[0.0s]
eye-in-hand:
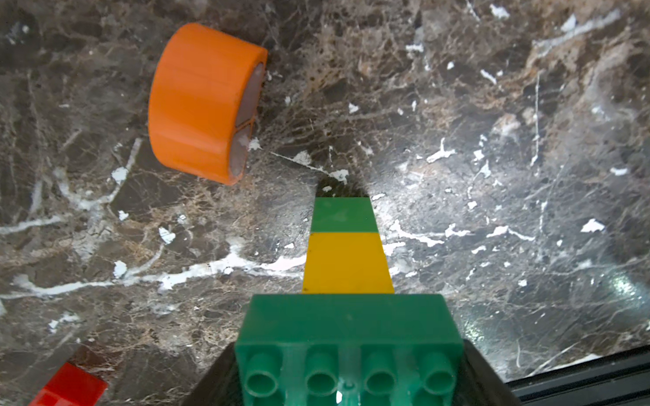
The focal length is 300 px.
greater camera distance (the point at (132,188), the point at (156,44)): the point at (132,188)
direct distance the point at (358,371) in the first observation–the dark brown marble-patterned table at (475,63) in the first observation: 139 mm
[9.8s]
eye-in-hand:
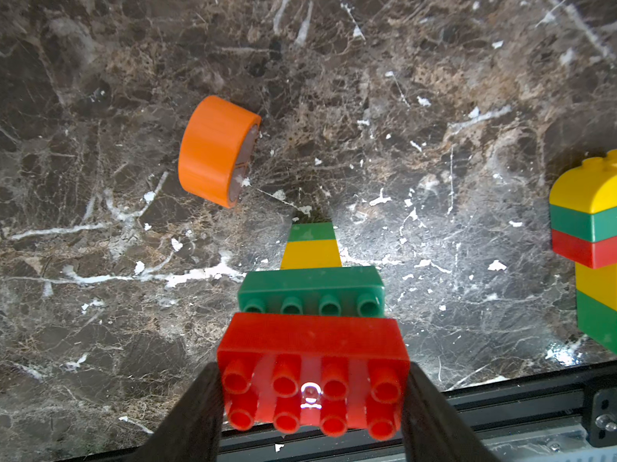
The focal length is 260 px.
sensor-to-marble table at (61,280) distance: 219 mm
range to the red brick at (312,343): 87 mm
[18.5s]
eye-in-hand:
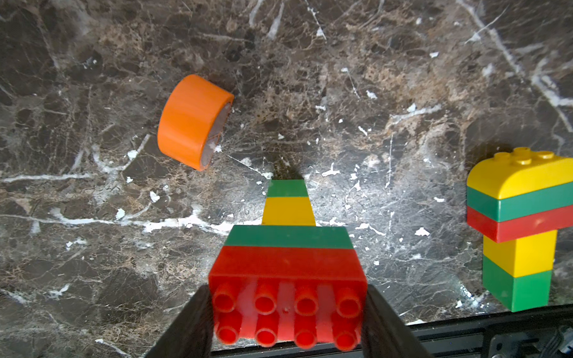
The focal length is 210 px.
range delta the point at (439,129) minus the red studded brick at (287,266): 92 mm
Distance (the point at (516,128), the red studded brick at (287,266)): 228 mm
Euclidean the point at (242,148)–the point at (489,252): 252 mm
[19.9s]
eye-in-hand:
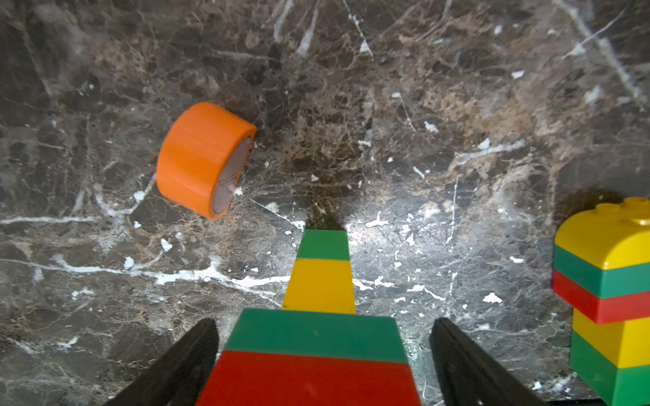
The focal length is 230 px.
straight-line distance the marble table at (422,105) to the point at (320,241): 102 mm
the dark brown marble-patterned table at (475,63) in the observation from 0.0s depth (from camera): 140 mm
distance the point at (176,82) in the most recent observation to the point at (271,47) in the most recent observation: 65 mm
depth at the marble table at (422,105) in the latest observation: 139 mm
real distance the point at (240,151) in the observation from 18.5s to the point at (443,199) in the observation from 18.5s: 192 mm
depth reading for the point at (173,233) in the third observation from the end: 205 mm
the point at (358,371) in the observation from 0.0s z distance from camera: 82 mm
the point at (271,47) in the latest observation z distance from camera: 134 mm
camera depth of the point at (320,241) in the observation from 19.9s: 149 mm
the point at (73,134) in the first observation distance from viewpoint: 160 mm
